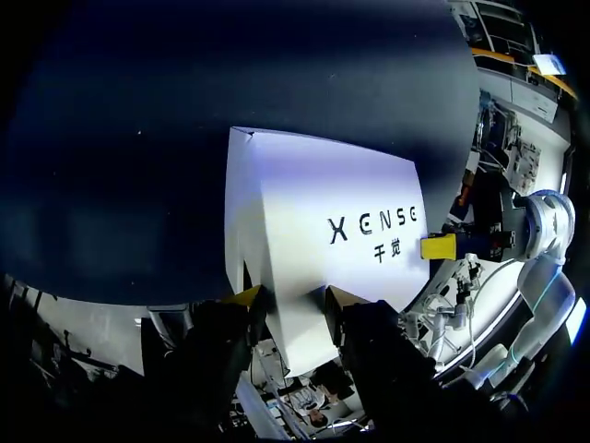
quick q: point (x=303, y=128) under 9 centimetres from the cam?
no
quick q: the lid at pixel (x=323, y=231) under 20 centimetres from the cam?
yes
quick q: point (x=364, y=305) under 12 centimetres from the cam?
yes
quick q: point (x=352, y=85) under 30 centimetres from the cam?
yes
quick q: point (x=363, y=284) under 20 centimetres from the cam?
yes
